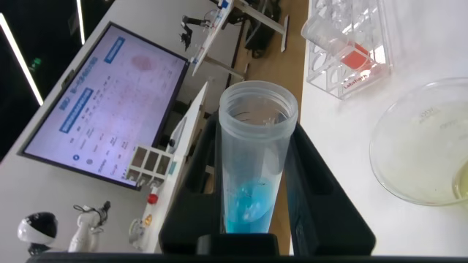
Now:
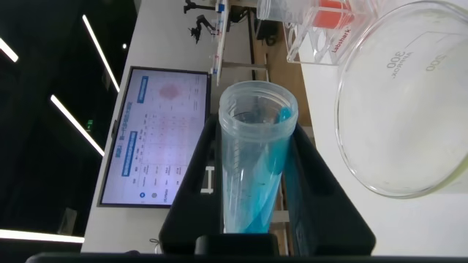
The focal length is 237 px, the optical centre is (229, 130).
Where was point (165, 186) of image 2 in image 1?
[105, 156]
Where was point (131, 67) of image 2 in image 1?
[110, 23]
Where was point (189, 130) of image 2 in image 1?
[149, 108]
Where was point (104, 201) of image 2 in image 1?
[27, 151]
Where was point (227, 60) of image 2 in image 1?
[210, 55]
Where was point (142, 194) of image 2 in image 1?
[76, 157]
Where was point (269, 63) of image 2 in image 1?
[248, 73]
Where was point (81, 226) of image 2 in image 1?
out of view
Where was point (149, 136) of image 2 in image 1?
[105, 100]
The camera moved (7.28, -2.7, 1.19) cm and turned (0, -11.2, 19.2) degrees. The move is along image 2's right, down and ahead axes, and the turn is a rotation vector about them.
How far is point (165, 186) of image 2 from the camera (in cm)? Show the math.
In image 1: (105, 156)
Lens distortion: small
Corrected for the turn = (105, 156) rotated by (0, 11.2, -19.2) degrees = (172, 183)
Disparity in x = 172 - 165 = 7 px, too small to triangulate
Depth by eye ~ 276.1 cm
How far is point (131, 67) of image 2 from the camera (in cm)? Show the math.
In image 1: (110, 23)
Lens distortion: small
Corrected for the turn = (110, 23) rotated by (0, 11.2, -19.2) degrees = (137, 66)
Disparity in x = 137 - 131 = 6 px, too small to triangulate
Depth by eye ~ 344.0 cm
